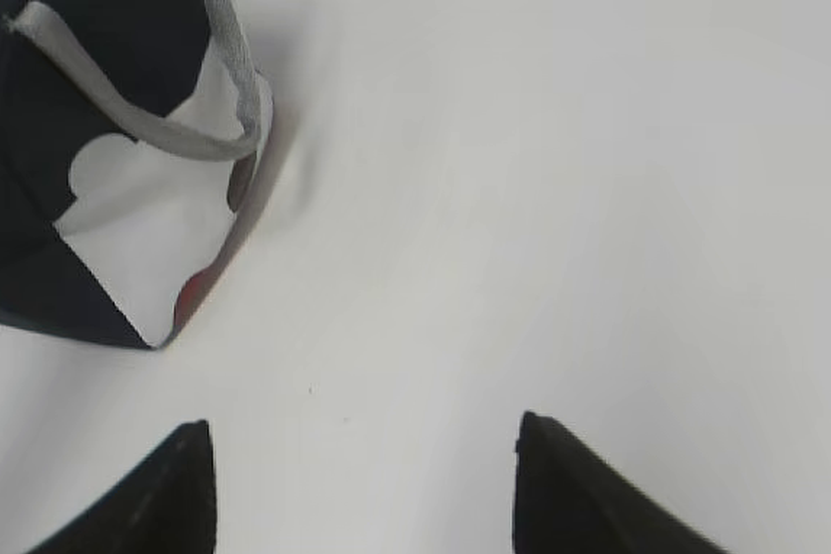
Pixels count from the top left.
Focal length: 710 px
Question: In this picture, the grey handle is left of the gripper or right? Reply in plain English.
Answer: Left, as far as I can tell.

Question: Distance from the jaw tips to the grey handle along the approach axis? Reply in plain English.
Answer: The grey handle: 21.1 centimetres.

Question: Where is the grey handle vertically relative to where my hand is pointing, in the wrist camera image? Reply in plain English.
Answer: Target offset 6.4 centimetres up.

